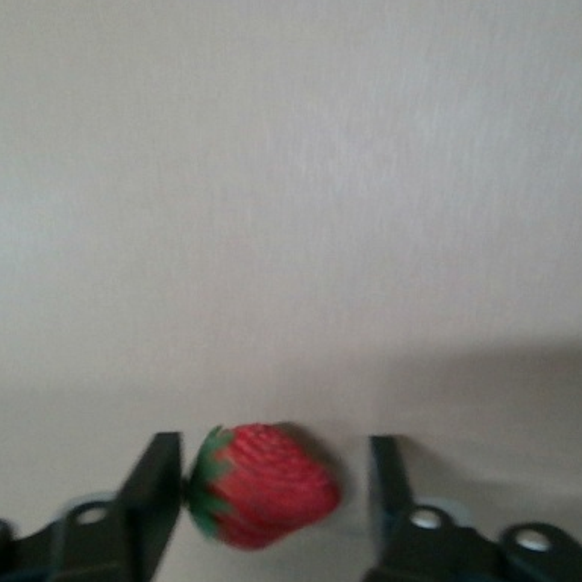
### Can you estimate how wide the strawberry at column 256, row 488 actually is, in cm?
About 3.3 centimeters.

